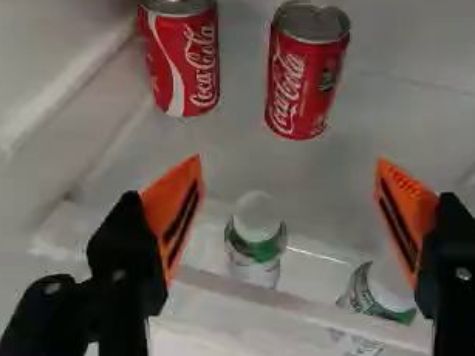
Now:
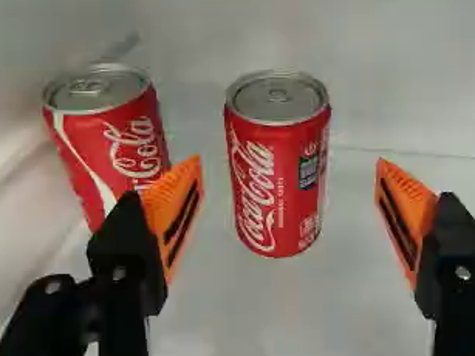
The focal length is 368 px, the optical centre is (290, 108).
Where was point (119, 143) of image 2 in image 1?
[192, 41]
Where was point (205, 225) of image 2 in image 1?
[230, 116]
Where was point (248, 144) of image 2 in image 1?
[287, 54]
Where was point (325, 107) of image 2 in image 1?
[347, 34]
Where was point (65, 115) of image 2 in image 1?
[157, 16]
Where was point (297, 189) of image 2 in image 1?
[317, 91]
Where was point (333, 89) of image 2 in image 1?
[352, 18]
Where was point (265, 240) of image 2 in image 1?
[287, 125]
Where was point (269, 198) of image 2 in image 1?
[296, 95]
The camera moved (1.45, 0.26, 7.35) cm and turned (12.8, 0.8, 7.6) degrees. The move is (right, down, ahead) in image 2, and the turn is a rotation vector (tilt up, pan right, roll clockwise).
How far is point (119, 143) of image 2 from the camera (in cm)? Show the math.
In image 1: (192, 41)
Lens distortion: small
With the camera's turn undone = (192, 41) rotated by (-12.8, -0.8, -7.6) degrees = (185, 137)
Shift in x = 185 - 119 = 66 px
Pixels from centre = 185 - 290 = -105 px
Depth = (focal length * move right - pixels from centre * move ahead) / shift = (368 * 1.45 - (-105) * 7.35) / 66 = (533.6 - (-771.75)) / 66 = 1305.35 / 66 = 19.8 cm
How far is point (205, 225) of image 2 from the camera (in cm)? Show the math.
In image 1: (230, 116)
Lens distortion: small
With the camera's turn undone = (230, 116) rotated by (-12.8, -0.8, -7.6) degrees = (230, 209)
Shift in x = 230 - 205 = 25 px
Pixels from centre = 230 - 290 = -60 px
Depth = (focal length * move right - pixels from centre * move ahead) / shift = (368 * 1.45 - (-60) * 7.35) / 25 = (533.6 - (-441)) / 25 = 974.6 / 25 = 39.0 cm
